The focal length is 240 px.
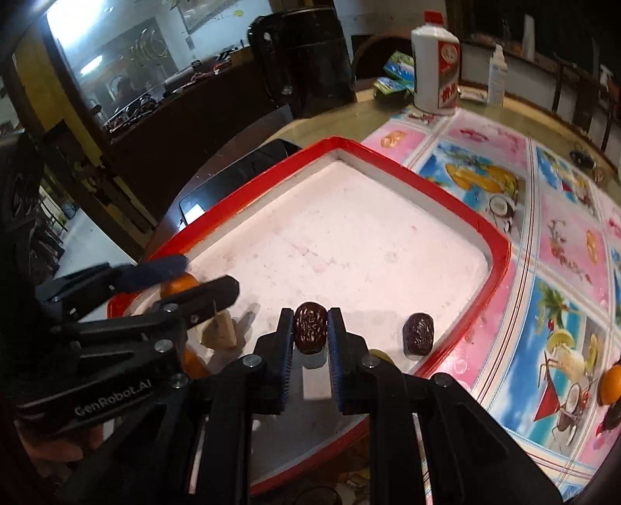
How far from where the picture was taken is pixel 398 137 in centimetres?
26.8

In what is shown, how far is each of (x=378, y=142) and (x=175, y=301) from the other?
0.280 meters

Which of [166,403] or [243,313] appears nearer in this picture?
[166,403]

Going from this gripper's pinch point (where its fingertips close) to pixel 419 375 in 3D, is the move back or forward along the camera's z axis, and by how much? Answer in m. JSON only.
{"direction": "back", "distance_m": 0.022}

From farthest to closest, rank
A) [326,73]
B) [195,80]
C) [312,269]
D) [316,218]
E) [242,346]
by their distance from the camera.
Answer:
[195,80]
[326,73]
[316,218]
[312,269]
[242,346]

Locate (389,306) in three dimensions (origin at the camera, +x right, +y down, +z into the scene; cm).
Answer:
(5.5, 3.4, 15.0)

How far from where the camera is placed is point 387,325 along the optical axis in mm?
144

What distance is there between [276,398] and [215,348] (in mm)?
93

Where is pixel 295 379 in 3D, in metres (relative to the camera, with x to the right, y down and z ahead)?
(-0.008, 0.078, 0.136)

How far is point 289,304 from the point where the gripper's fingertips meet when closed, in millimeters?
39

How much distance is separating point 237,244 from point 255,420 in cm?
14.7

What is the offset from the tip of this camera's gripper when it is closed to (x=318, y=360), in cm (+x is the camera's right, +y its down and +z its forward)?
(0.5, 2.9, 1.1)

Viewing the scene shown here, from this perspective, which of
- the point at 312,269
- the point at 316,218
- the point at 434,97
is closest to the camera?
the point at 312,269

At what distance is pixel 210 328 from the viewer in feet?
0.453

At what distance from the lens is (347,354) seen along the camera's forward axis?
8.3 cm

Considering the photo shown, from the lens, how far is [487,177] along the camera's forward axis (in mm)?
202

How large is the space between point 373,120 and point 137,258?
1343 mm

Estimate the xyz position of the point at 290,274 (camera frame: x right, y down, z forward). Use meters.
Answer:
(-0.013, 0.014, 0.179)

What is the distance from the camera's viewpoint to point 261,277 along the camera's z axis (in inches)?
7.22

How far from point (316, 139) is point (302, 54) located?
0.626 feet

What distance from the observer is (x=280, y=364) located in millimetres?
78

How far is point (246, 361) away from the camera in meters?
0.076

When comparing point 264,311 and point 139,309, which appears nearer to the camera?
point 264,311

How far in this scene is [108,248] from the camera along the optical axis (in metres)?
1.011

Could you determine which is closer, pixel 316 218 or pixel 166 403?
pixel 166 403

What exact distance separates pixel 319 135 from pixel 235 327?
29.3 centimetres

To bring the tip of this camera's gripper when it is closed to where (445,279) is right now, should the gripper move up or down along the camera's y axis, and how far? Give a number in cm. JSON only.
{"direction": "up", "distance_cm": 1.9}
